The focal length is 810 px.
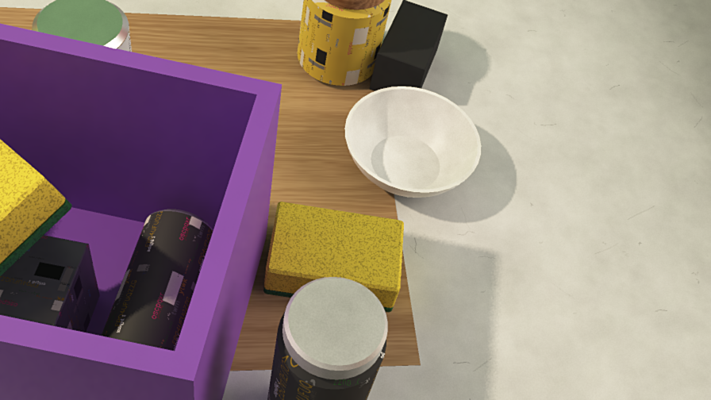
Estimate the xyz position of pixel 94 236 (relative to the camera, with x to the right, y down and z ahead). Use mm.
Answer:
(-197, 28, 610)

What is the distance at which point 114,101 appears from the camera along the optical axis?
1.698 ft

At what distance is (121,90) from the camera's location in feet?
1.667

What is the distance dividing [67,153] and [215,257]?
0.206m

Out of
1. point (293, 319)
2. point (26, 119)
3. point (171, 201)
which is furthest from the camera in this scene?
point (171, 201)

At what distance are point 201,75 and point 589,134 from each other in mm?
407

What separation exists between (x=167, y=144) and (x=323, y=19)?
0.205m

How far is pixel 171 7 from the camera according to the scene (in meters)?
0.774

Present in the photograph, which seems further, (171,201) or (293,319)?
(171,201)

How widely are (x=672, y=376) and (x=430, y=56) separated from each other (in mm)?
330

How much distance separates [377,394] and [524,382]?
110mm

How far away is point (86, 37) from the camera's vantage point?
566mm

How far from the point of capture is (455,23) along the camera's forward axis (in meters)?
0.821

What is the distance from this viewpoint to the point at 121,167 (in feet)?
1.876

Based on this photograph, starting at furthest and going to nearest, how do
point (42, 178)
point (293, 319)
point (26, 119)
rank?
point (26, 119)
point (42, 178)
point (293, 319)

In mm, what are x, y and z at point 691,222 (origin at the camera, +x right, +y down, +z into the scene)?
(294, 20, 709)

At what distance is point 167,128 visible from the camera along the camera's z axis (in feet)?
1.743

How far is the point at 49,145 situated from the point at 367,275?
241 millimetres

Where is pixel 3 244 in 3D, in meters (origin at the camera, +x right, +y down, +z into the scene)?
(-0.201, 0.025, 0.462)

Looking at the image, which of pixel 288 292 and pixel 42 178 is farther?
pixel 288 292

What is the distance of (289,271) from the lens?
0.580 meters

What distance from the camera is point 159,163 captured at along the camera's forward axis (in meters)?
0.561

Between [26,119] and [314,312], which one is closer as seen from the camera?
[314,312]
